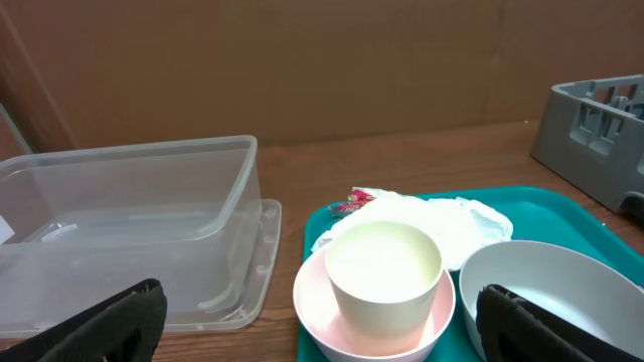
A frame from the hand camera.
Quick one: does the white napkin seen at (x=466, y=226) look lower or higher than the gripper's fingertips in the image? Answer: In the image, the white napkin seen at (x=466, y=226) appears higher than the gripper's fingertips.
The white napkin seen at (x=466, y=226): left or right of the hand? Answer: Right!
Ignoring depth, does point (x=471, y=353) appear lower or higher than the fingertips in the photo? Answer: In the photo, point (x=471, y=353) appears lower than the fingertips.
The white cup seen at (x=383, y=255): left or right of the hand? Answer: Right!
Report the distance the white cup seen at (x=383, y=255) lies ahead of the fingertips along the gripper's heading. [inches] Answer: 4.6 inches ahead.
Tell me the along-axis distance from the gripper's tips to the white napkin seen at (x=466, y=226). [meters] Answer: About 0.210 meters, forward only.
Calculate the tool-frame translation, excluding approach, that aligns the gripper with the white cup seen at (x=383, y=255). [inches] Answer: Move 1.7 inches right and 3.1 inches down.
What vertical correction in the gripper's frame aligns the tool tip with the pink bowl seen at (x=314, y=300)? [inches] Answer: Go 4.7 inches down.
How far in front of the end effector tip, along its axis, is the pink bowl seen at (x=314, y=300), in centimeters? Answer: About 11.3 centimeters.
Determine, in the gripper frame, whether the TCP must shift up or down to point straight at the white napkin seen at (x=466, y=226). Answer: Move down.
